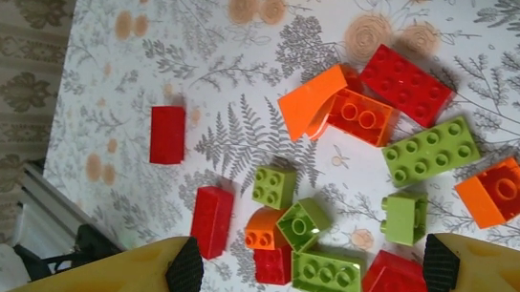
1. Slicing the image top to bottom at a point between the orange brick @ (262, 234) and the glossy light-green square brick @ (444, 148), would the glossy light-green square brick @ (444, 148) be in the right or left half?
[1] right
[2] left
[1] right
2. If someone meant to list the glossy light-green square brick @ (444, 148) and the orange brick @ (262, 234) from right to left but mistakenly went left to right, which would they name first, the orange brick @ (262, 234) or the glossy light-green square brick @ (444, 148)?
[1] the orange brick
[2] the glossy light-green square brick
[1] the orange brick
